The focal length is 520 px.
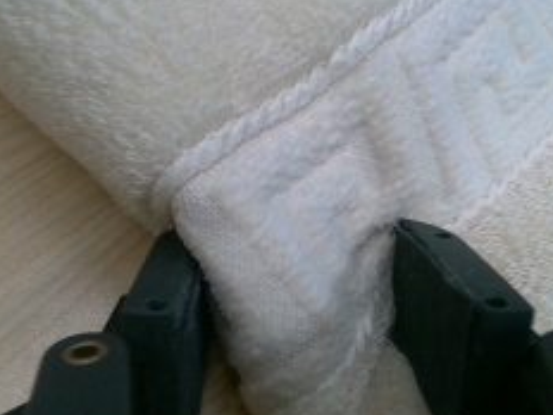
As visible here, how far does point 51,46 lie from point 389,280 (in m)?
0.07

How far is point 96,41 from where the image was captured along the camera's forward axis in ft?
0.29

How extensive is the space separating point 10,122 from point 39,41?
0.04m

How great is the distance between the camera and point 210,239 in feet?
0.28

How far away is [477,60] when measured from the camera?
115 millimetres

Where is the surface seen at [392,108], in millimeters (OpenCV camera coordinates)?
(22, -19, 102)

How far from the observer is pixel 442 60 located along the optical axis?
0.11m

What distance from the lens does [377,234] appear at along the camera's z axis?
0.10 meters

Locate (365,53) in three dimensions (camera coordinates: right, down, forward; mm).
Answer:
(17, -30, 102)

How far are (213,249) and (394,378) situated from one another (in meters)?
0.04

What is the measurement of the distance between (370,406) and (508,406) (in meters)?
0.02

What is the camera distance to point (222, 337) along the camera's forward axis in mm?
86

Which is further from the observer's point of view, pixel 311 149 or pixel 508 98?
pixel 508 98

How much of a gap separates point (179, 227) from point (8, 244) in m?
0.04

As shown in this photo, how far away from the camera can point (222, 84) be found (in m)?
0.09

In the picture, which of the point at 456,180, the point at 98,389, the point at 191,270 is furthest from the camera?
the point at 456,180

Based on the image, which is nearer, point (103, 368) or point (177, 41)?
point (103, 368)

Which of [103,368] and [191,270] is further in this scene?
[191,270]

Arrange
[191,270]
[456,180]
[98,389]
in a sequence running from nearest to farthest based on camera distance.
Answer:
[98,389] < [191,270] < [456,180]

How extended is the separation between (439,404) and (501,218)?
4.1cm

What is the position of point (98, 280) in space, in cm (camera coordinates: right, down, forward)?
(-3.7, 1.5, 10.5)

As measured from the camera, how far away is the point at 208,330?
8.9 centimetres

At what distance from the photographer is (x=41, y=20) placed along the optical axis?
0.09 metres
